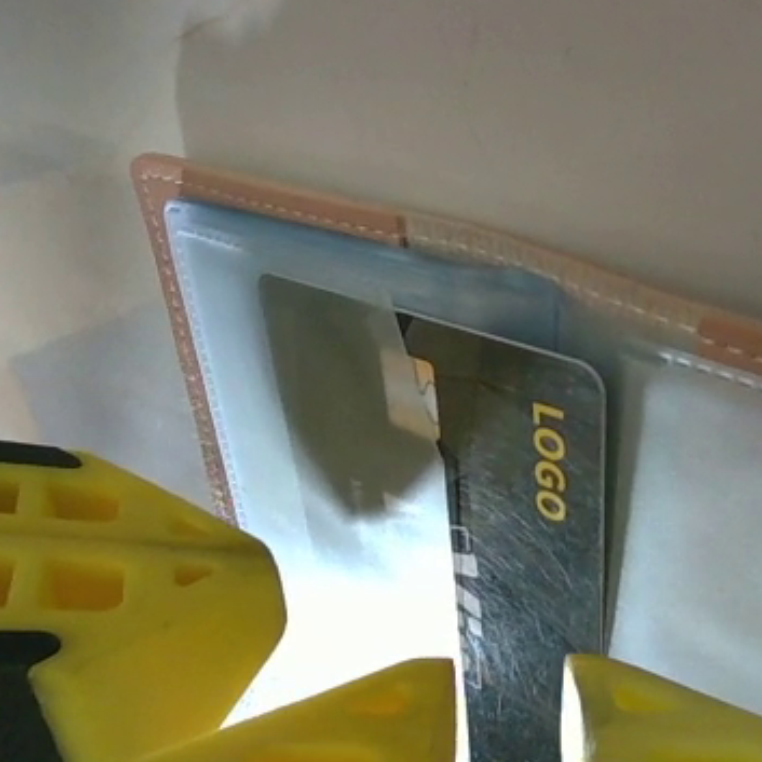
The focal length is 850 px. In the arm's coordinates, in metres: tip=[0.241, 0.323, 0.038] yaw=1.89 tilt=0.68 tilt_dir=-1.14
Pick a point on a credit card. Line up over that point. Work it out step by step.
Credit card: at (519, 411)
Spot straight below the gripper: (625, 582)
Offset right in the picture ≈ -0.016 m
Offset up in the picture ≈ 0.020 m
Picture right, in the arm's axes = (cos(yaw), sin(yaw)) = (cos(1.89), sin(1.89)) = (-0.314, 0.949)
Picture up, in the arm's axes = (-sin(yaw), cos(yaw)) = (-0.949, -0.314)
Move = offset right × picture right + offset up × picture up = -0.016 × (-0.314, 0.949) + 0.020 × (-0.949, -0.314) = (-0.014, -0.021) m
New position = tip + move = (0.241, 0.323) + (-0.014, -0.021) = (0.227, 0.302) m
Distance to move = √((-0.014)² + (-0.021)²) = 0.025 m
Lined up already (within 0.02 m)? 0.025 ≥ 0.02, so no
